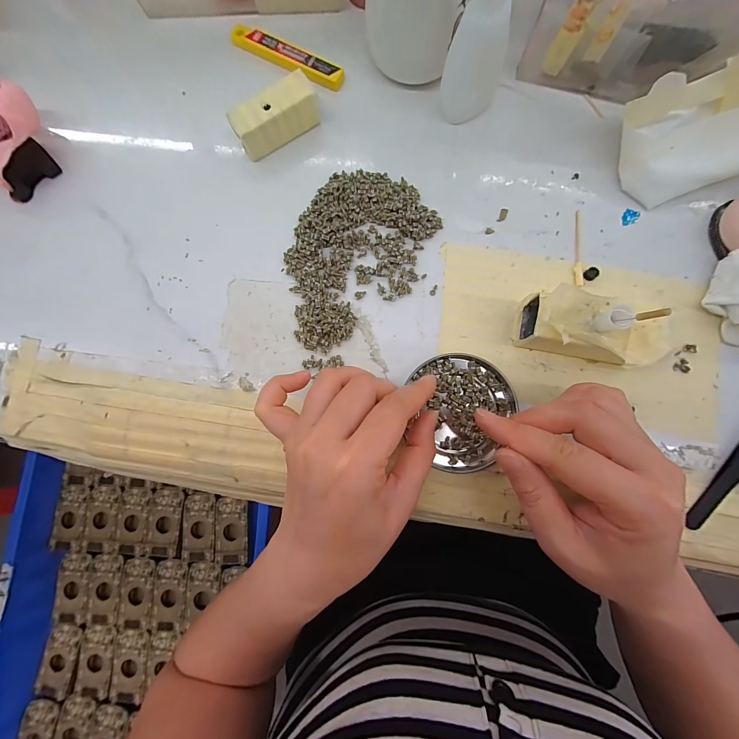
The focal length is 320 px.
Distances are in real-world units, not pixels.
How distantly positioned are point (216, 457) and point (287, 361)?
8.3 cm

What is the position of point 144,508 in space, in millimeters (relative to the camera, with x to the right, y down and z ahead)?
(-352, 217, 499)

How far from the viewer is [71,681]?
0.47 metres

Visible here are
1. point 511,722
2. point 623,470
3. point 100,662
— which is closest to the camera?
point 623,470

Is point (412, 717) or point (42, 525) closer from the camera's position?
point (412, 717)

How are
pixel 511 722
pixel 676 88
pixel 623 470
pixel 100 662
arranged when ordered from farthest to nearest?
1. pixel 100 662
2. pixel 676 88
3. pixel 511 722
4. pixel 623 470

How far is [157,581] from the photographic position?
48.3 cm

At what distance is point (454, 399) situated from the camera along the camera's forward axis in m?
0.22

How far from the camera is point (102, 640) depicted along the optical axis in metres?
0.48

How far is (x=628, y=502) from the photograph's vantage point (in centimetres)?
14.1

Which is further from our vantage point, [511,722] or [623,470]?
[511,722]

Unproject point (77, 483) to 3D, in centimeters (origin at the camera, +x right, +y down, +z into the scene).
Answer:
(-46.0, 18.0, 50.5)

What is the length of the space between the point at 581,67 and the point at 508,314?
7.60 inches

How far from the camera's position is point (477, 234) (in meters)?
0.24

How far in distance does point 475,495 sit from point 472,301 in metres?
0.14

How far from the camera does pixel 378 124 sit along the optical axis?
0.26 metres

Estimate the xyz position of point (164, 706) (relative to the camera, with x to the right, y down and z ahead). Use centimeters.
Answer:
(-14.2, 23.4, 22.2)

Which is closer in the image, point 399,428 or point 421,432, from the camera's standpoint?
point 399,428

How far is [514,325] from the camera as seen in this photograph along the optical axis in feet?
0.77

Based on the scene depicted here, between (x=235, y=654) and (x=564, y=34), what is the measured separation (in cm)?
48.4

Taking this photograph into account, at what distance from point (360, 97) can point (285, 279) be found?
0.536ft

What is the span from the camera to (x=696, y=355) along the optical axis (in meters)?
0.22

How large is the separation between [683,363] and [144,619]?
0.72m
